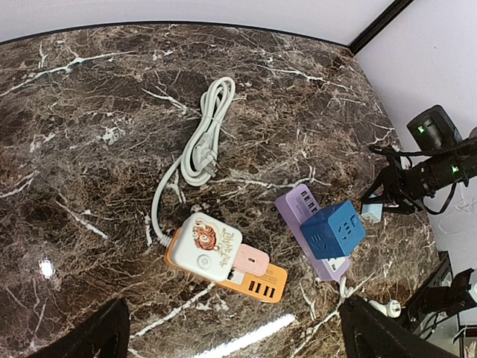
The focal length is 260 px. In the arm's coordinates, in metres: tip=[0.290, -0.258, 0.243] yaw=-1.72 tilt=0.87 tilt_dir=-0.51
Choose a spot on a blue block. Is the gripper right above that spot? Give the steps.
Blue block: at (333, 231)
Going straight down, the gripper lands at: (165, 288)
Offset right in the image ≈ 0.189 m
Offset up in the image ≈ 0.067 m
Image right, in the arm's axes = (cos(yaw), sin(yaw)) = (cos(-1.72), sin(-1.72)) = (-0.149, -0.989)
Image up, in the arm's axes = (-sin(yaw), cos(yaw)) = (0.989, -0.149)
Move = offset right * image right + offset up * image up = 0.189 * (-0.149, -0.989) + 0.067 * (0.989, -0.149) = (0.038, -0.197) m
Goal = tip + move = (0.290, -0.258) + (0.038, -0.197) = (0.328, -0.455) m
Distance to move = sqrt(0.038^2 + (-0.197)^2) = 0.201 m
Lined up (within 0.02 m)? 0.201 >= 0.02, so no
